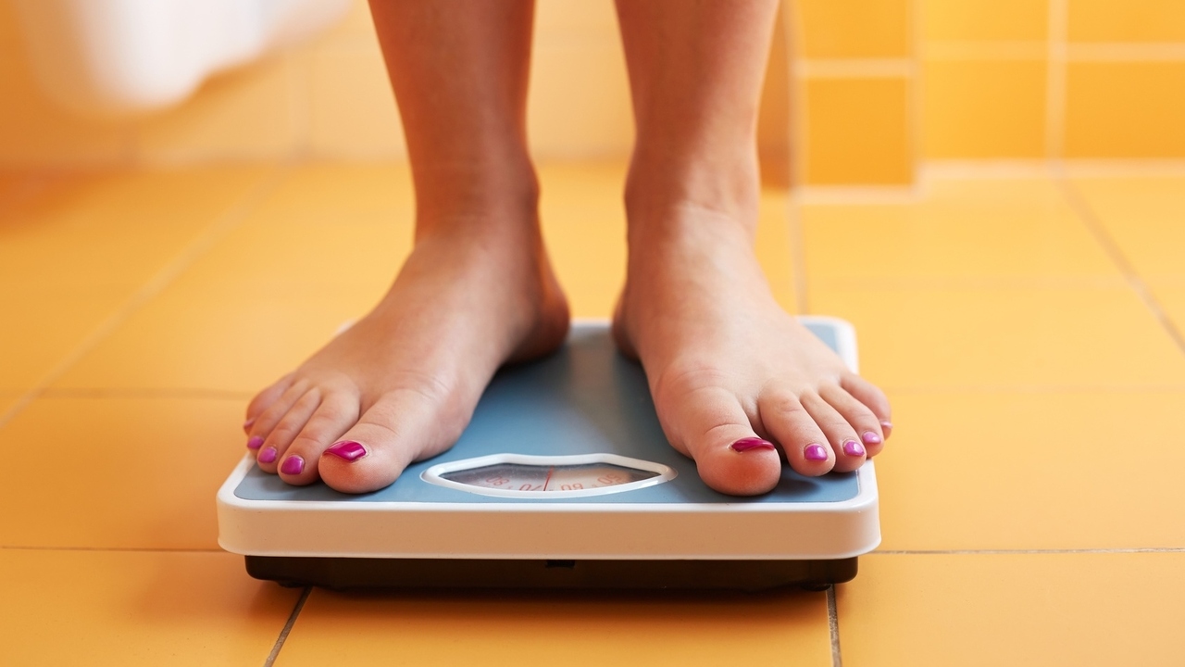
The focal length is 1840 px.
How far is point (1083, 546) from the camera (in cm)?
78.3
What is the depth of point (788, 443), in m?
0.740
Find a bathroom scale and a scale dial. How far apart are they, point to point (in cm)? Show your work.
Bathroom scale: at (559, 502), depth ≈ 72.4 cm
Scale dial: at (549, 475), depth ≈ 77.1 cm
Offset across the image ≈ 0.9 cm
Depth offset = 77.1 - 72.4 = 4.7 cm
Total distance = sqrt(offset across the image^2 + depth offset^2) = sqrt(0.9^2 + 4.7^2) = 4.8 cm
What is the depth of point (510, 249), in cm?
88.2
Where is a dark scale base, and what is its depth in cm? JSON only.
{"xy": [555, 570], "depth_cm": 73.9}
